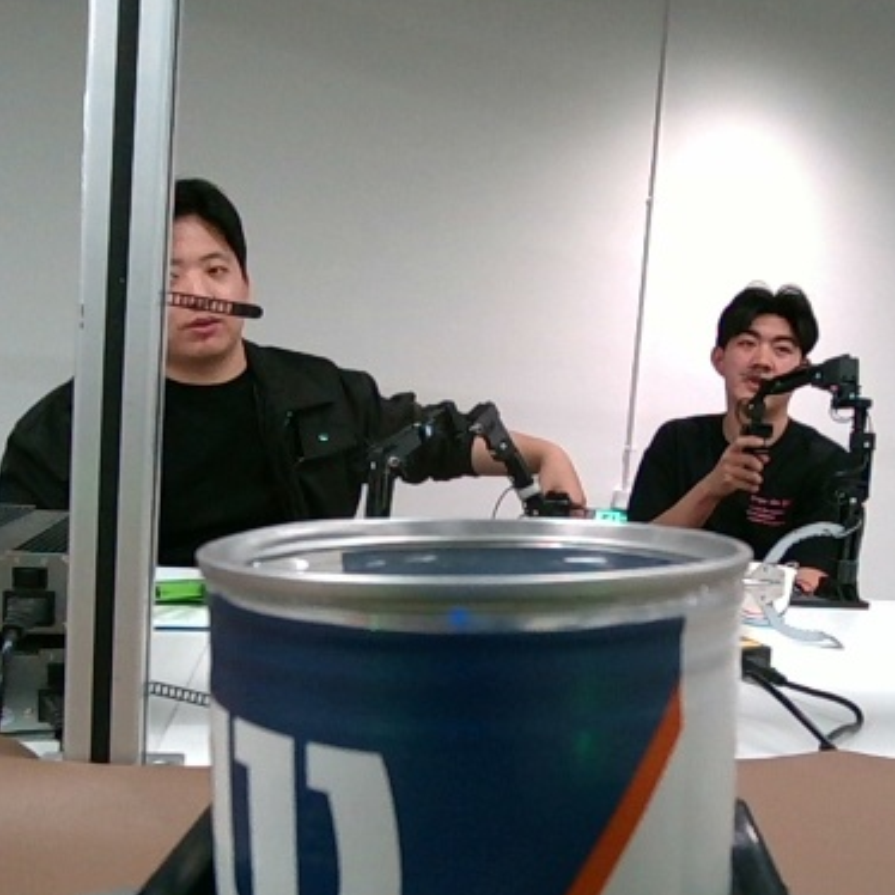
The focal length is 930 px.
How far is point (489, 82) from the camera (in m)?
3.30
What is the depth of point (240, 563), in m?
0.12
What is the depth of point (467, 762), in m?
0.10
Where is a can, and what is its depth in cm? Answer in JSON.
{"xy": [472, 719], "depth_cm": 9.6}
